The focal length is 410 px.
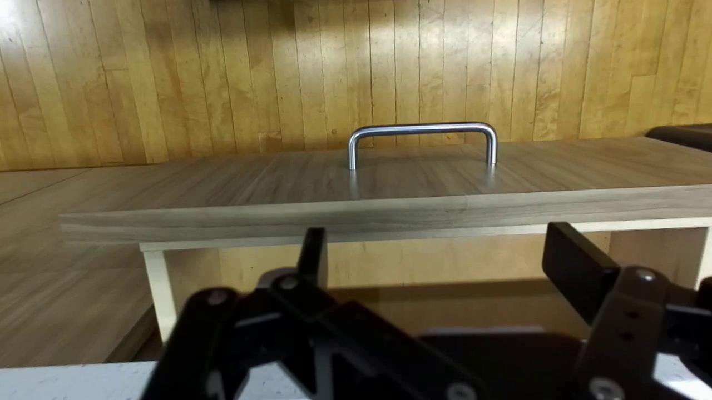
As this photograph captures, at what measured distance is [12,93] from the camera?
3.216 feet

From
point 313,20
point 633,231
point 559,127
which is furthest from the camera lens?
point 559,127

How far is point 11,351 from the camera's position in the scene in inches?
11.00

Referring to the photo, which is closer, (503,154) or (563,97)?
(503,154)

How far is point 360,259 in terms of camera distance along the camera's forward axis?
0.356 meters

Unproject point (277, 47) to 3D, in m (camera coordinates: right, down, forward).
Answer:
(-0.194, -0.350, 0.960)

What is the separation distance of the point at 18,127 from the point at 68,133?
120mm

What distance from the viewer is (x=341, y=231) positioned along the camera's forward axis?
233 millimetres

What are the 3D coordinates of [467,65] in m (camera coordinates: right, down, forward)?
(0.259, -0.313, 0.977)

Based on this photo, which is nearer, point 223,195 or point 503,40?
point 223,195

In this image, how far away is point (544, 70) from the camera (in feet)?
3.218

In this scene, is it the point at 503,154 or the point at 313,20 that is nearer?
the point at 503,154

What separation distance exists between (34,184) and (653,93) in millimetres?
1407

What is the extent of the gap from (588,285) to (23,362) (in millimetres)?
333

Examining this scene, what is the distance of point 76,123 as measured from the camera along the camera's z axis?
100.3cm

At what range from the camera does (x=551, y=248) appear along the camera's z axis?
0.154 m

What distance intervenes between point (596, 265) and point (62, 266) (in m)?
0.486

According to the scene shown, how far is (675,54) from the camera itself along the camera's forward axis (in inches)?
38.23

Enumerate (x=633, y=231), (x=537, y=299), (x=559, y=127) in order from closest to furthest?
(x=633, y=231), (x=537, y=299), (x=559, y=127)

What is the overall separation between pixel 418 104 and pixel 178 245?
0.833 metres

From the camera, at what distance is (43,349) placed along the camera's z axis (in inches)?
10.99

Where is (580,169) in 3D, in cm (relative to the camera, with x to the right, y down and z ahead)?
(14.7, -1.7, 27.1)

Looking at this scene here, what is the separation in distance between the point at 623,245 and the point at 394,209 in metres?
0.226
